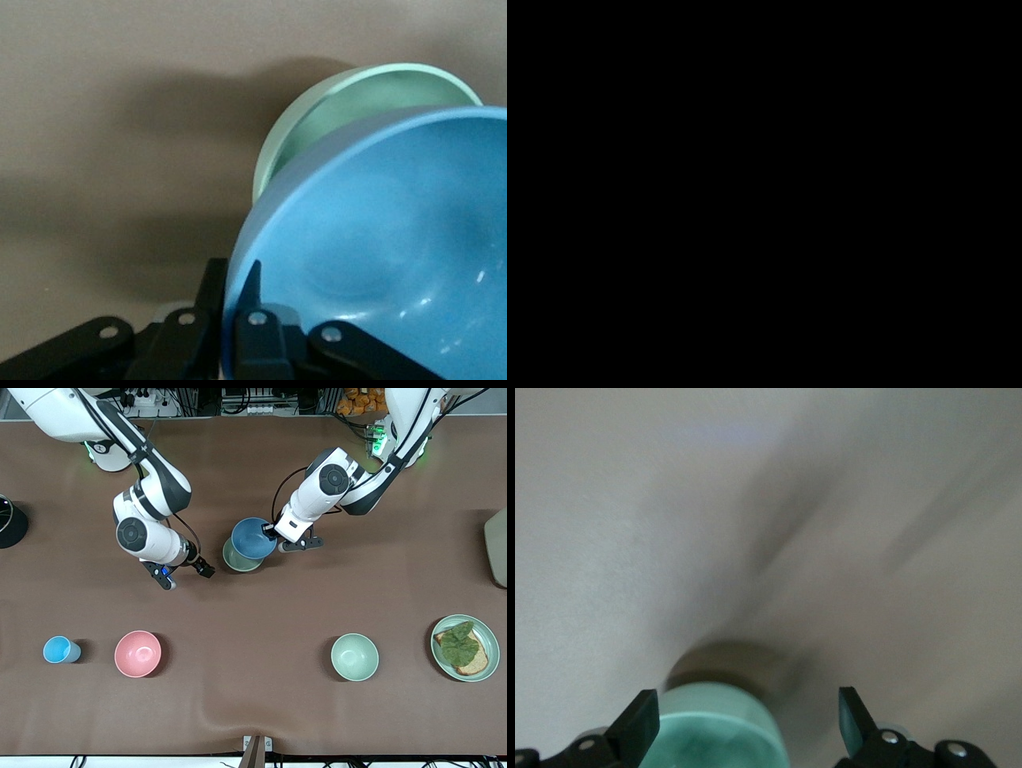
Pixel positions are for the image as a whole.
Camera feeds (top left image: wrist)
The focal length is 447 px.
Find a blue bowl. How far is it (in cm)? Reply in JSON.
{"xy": [430, 255], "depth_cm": 19.0}
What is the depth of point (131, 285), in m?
0.24
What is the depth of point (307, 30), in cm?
23.3
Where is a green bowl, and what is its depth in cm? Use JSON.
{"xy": [348, 97], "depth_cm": 20.9}
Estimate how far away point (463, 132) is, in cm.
15.5
